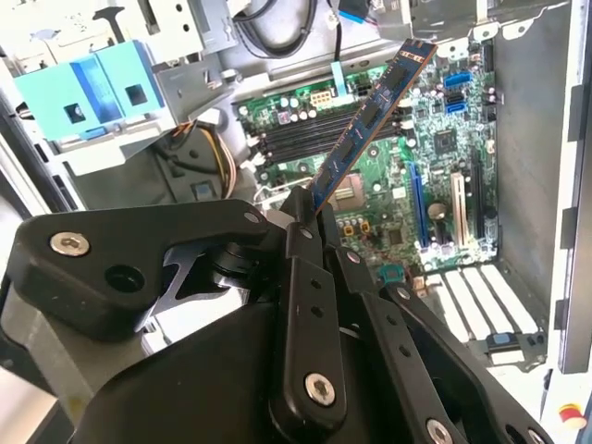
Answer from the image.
- further back: the spot at (317, 247) or the spot at (120, 178): the spot at (120, 178)
- the spot at (107, 73) farther than the ram @ (371, 121) by: 7.9 cm
- the spot at (201, 65) distance from lens: 29.7 cm
- farther from viewpoint the spot at (480, 129) vs the spot at (151, 410): the spot at (480, 129)
- the spot at (106, 116) distance from lens: 22.4 cm
- the ram @ (371, 121)–the spot at (107, 73) distance: 16.5 cm
